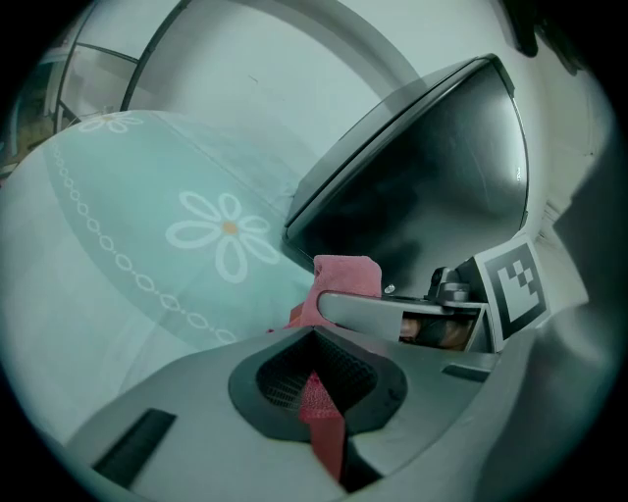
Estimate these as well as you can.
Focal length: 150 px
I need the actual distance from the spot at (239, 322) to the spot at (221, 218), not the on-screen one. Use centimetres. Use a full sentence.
Measured point to point, the spot at (239, 322) and the spot at (221, 218) are 13.8 cm apart.
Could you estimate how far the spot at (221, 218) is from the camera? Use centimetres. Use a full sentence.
The depth of the spot at (221, 218) is 17.9 cm.
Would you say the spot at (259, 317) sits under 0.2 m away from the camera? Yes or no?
yes
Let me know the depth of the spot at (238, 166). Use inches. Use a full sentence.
From where the picture was taken, the spot at (238, 166) is about 11.9 in away.
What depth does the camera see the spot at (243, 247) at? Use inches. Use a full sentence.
The distance from the camera to the spot at (243, 247) is 7.1 in.
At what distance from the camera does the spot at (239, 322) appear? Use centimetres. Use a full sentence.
The spot at (239, 322) has a depth from the camera of 12.1 cm.
